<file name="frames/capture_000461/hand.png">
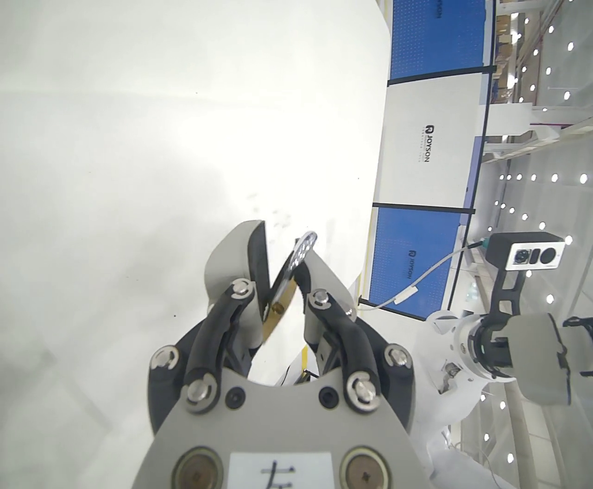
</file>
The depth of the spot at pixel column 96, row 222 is 0.106m.
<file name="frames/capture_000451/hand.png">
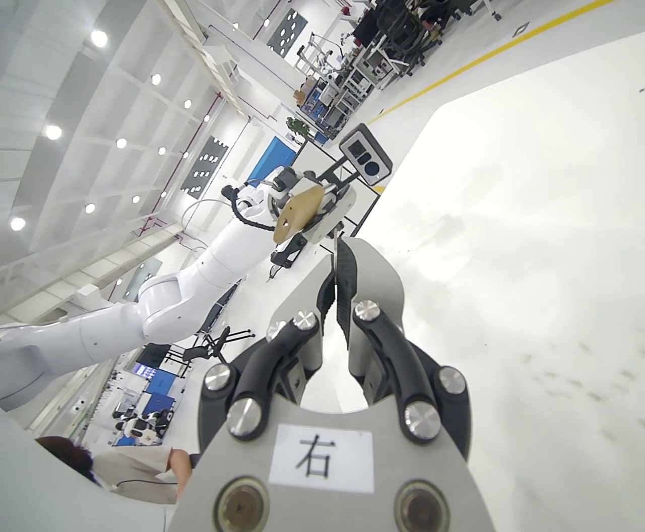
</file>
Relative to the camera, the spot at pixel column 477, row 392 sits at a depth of 0.213m.
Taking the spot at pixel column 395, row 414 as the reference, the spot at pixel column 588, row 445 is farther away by 0.067m.
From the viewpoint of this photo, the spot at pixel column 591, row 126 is 0.241m away.
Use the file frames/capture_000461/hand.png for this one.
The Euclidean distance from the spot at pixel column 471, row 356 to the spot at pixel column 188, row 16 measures 0.399m.
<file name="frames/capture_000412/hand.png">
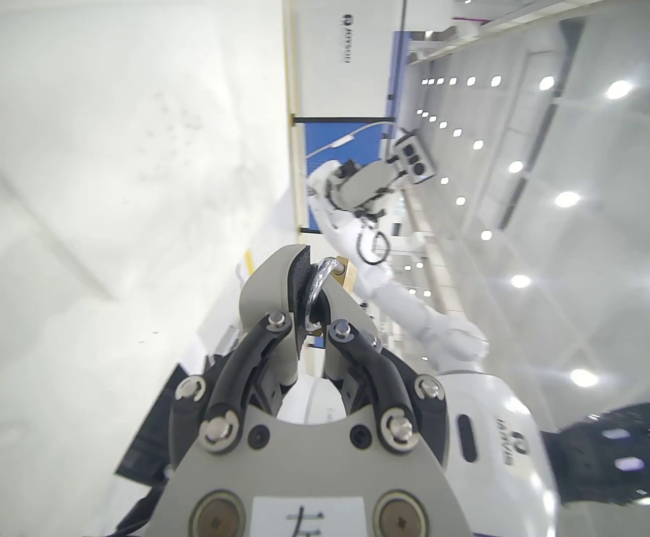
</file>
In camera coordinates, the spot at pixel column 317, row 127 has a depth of 2.736m.
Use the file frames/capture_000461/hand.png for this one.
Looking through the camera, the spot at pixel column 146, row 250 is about 0.129m away.
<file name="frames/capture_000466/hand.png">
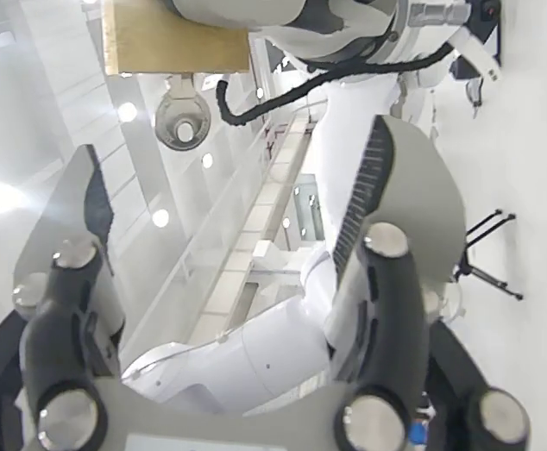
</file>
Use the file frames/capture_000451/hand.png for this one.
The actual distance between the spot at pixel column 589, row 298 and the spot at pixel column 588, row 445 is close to 0.103m.
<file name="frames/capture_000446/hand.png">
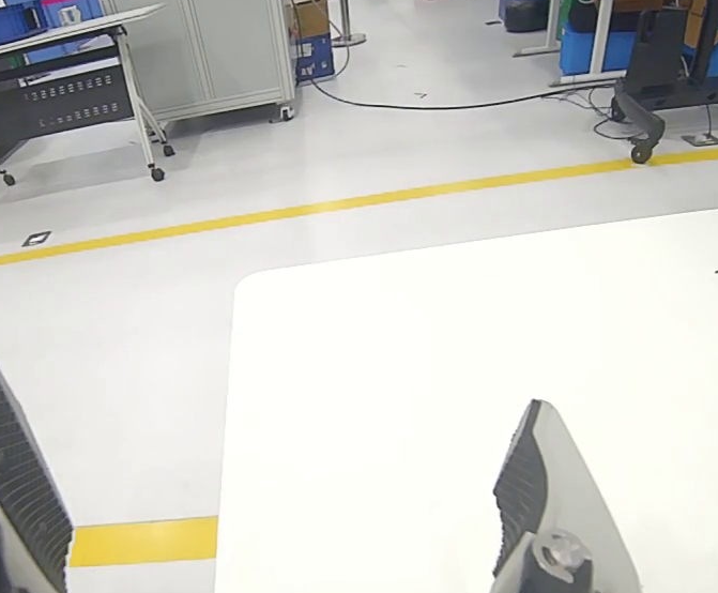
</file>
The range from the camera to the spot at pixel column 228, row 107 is 3.055m.
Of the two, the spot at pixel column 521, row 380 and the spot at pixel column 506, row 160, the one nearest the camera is the spot at pixel column 521, row 380.
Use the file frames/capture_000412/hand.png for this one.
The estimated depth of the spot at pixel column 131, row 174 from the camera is 0.206m.
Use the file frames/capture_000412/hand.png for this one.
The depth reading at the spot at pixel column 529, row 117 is 7.006m.
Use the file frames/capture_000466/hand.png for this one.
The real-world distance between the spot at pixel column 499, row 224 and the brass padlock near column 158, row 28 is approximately 3.455m.
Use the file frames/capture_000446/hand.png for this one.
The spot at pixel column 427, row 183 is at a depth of 2.215m.
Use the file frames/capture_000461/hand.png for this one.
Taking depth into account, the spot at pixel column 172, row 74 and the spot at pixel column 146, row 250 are 0.103m apart.
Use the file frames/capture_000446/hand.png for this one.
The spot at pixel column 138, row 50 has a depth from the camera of 2.828m.
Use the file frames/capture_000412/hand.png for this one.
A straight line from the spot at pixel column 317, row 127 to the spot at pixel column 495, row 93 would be 9.653m long.
